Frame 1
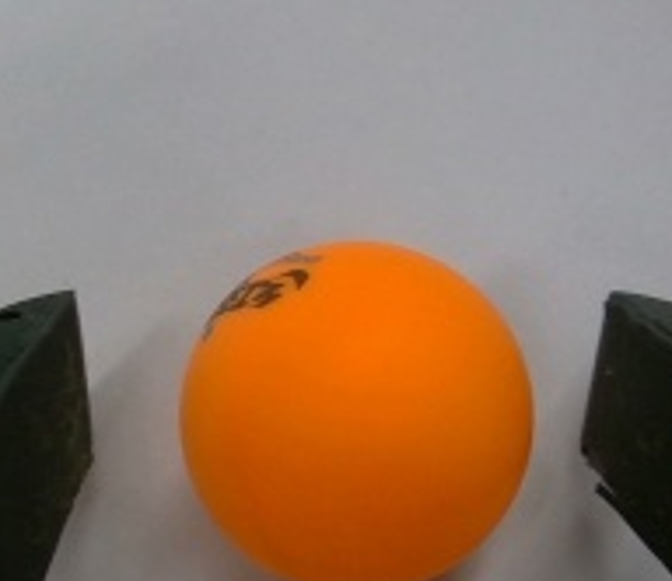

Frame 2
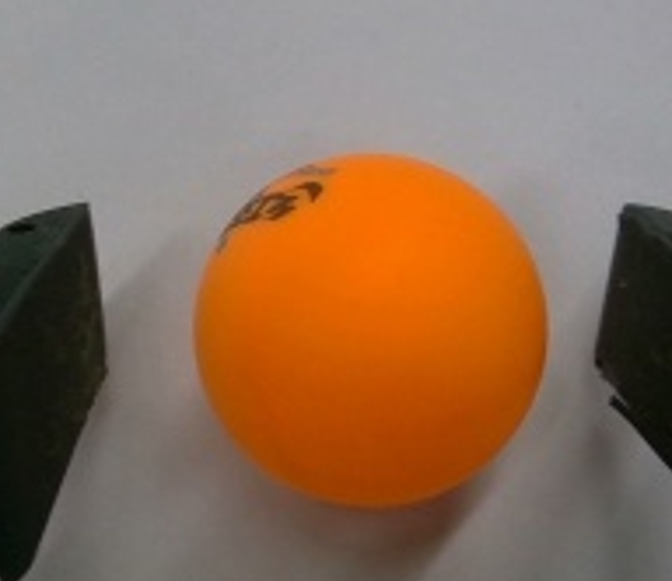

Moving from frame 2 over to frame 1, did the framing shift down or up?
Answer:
up
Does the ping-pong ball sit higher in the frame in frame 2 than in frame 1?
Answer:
yes
